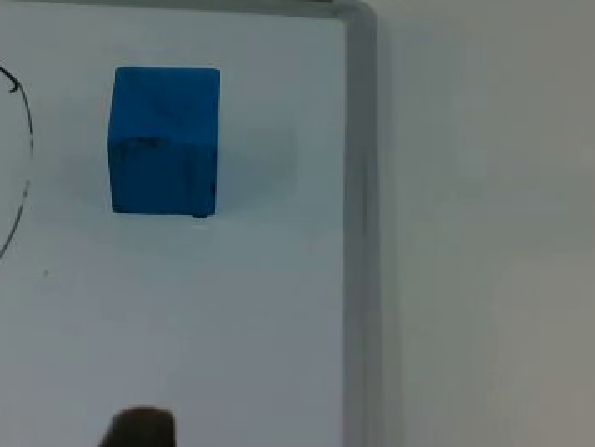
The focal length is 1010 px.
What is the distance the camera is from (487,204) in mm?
497

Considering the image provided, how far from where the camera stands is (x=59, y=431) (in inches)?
16.01

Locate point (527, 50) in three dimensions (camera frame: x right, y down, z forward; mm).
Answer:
(126, -95, 570)

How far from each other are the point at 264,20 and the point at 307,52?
3.6 centimetres

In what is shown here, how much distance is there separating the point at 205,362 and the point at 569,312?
16.1 centimetres

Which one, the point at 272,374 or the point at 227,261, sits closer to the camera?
the point at 272,374

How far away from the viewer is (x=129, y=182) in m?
0.464

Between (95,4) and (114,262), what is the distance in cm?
18.9

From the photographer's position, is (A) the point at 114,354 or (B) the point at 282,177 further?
(B) the point at 282,177

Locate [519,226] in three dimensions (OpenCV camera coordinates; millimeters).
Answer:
(104, 1, 489)

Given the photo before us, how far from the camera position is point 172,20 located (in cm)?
57.3

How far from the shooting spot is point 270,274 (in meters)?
0.462

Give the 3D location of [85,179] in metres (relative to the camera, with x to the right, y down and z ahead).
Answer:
(-0.104, -0.022, 0.493)

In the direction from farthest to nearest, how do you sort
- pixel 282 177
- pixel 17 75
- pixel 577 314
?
pixel 17 75, pixel 282 177, pixel 577 314

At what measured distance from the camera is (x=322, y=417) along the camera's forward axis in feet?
1.368

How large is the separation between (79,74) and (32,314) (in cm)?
15.7

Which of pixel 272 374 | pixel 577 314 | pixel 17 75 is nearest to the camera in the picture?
pixel 272 374

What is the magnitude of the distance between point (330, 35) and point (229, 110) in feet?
0.271

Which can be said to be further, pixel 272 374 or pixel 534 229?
pixel 534 229

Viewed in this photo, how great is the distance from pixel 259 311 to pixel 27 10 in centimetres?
24.6

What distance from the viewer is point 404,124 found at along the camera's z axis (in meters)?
0.529

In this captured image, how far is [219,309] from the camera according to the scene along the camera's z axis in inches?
17.64

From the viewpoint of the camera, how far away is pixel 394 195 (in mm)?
498
